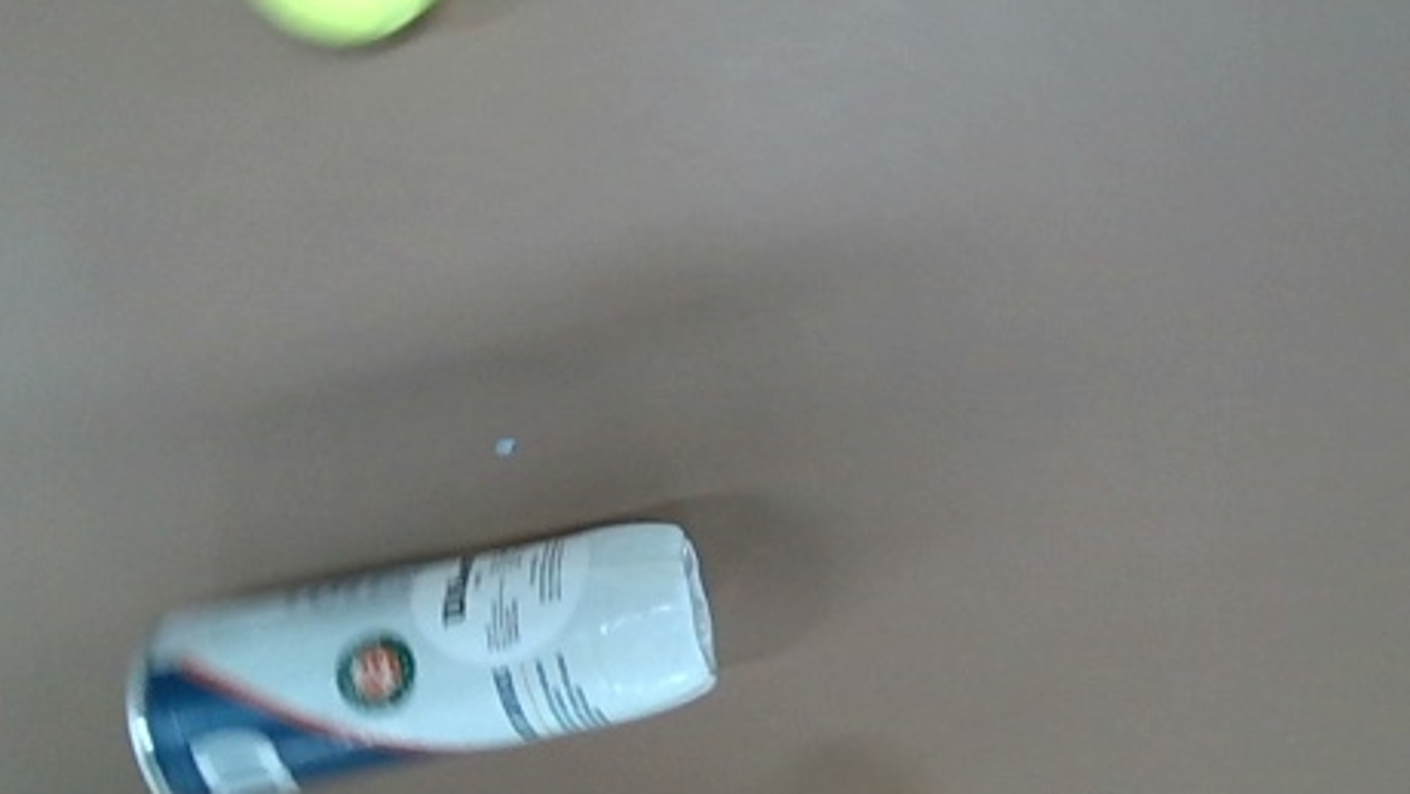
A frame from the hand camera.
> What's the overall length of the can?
21.7cm
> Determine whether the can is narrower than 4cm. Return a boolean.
False
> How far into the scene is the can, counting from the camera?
43.4cm
